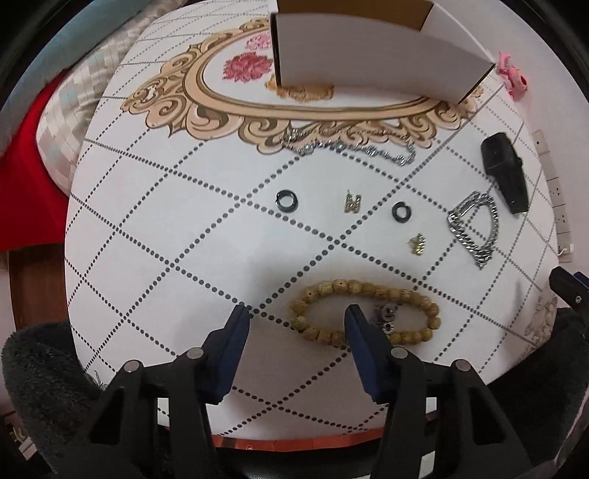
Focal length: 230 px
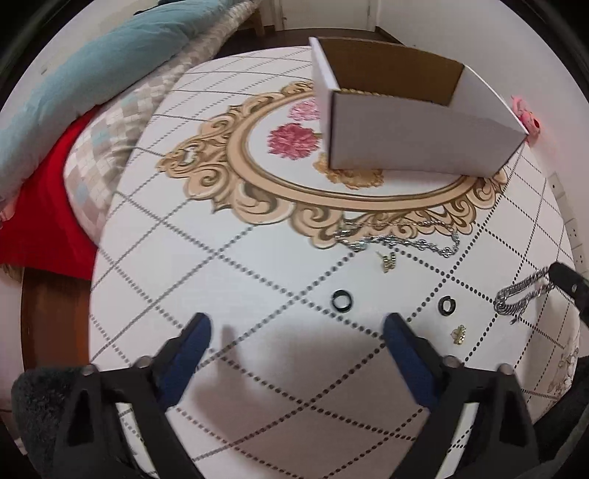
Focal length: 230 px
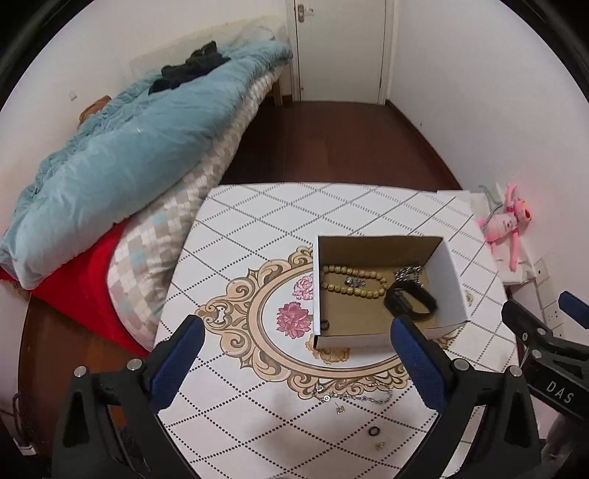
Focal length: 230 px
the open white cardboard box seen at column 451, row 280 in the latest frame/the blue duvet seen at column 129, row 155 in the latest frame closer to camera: the open white cardboard box
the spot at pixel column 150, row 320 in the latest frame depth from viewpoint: 0.296 m
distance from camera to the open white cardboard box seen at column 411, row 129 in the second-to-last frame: 0.118 m
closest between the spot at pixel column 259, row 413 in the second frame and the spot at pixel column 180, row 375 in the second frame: the spot at pixel column 180, row 375 in the second frame
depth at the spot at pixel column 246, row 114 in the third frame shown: 0.720 m
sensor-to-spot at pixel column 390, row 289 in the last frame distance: 0.267 m
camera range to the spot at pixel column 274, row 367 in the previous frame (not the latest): 0.121 m
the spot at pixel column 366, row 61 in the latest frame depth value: 1.443 m
